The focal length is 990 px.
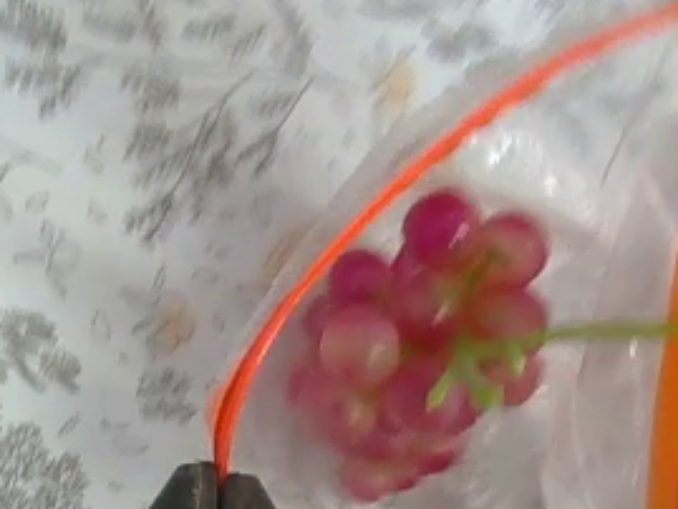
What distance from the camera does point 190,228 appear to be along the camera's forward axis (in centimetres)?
30.6

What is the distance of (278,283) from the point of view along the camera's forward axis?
0.320 meters

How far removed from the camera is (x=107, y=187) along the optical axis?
11.49 inches

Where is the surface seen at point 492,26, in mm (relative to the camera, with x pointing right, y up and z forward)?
(51, 76, 354)

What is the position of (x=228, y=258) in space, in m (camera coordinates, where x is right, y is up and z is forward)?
(-0.035, -0.002, 0.313)

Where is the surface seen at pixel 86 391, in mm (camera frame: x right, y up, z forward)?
(-77, -42, 293)

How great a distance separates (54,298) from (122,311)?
21mm

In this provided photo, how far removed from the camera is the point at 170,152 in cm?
30.1

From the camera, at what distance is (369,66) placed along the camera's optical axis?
332mm

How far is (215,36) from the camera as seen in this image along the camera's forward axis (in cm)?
30.6

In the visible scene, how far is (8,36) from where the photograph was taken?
27.6 cm

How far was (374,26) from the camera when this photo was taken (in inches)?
13.06

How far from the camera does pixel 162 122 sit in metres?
0.299

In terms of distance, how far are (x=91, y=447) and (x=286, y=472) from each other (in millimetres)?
68
